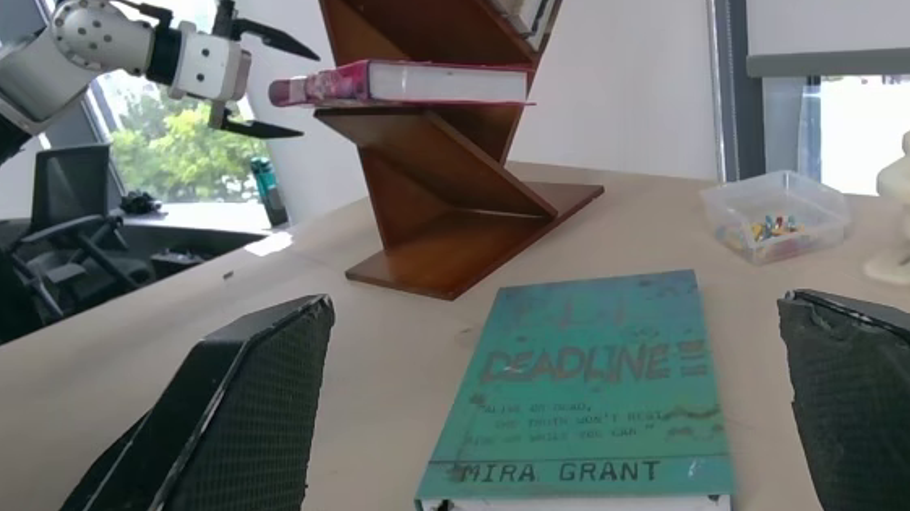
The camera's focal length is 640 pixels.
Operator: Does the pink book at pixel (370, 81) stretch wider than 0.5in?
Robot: yes
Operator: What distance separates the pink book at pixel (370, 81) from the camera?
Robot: ~17.9in
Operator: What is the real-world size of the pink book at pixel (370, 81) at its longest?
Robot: ~9.2in
